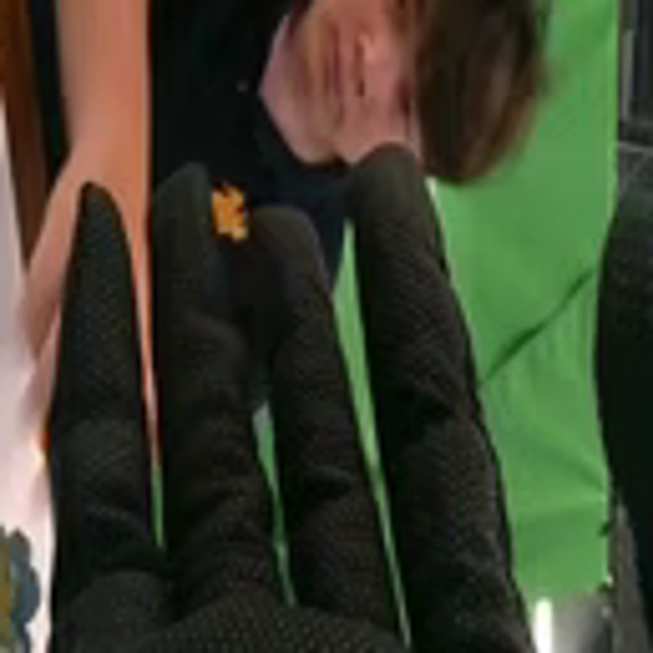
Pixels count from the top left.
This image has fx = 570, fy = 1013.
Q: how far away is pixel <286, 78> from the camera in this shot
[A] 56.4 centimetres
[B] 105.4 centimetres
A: [A] 56.4 centimetres
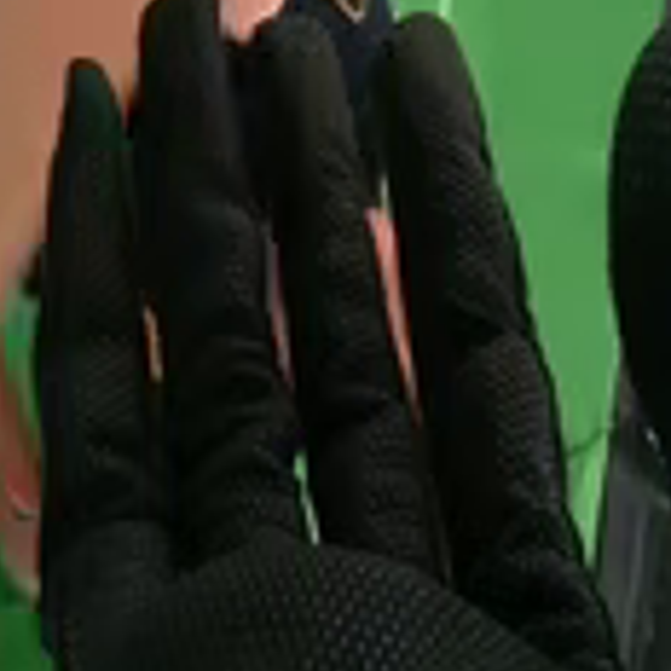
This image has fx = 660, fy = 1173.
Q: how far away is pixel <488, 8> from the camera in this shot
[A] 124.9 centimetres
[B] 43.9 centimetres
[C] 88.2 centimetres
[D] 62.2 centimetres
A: [A] 124.9 centimetres
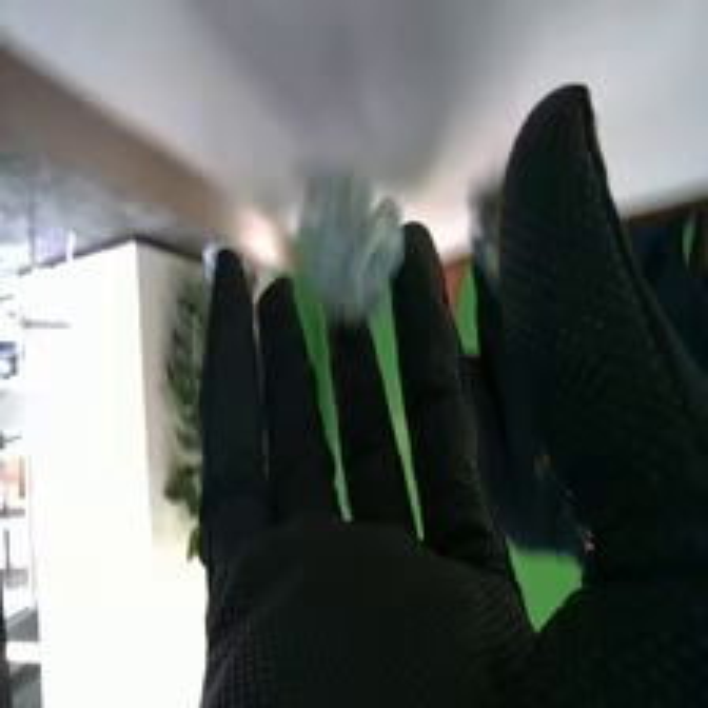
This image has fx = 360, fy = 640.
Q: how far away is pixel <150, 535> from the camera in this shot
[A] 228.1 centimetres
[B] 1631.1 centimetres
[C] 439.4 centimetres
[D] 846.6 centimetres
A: [A] 228.1 centimetres
